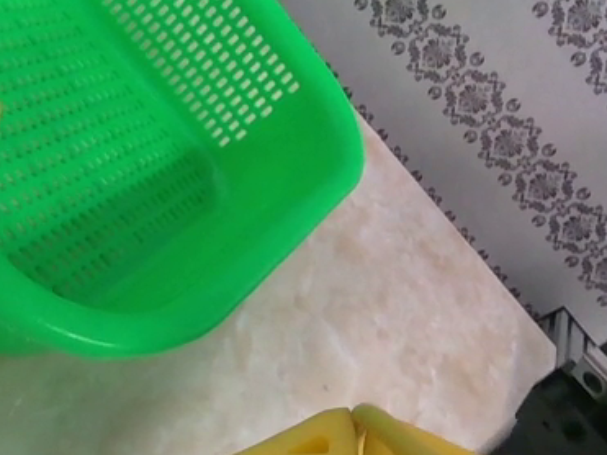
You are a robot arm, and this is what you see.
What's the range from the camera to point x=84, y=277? The range from the camera to point x=84, y=277 is 0.327 m.
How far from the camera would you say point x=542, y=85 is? Seen from the camera, point x=542, y=85 lies at a depth of 0.615 m.
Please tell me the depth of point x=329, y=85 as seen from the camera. The depth of point x=329, y=85 is 0.395 m.
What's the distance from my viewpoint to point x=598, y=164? The camera is separated from point x=598, y=164 by 0.627 m.
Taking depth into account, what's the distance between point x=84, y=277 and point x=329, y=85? Point x=84, y=277 and point x=329, y=85 sit about 0.180 m from each other.
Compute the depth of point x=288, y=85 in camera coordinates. From where the picture was taken, point x=288, y=85 is about 0.400 m away.
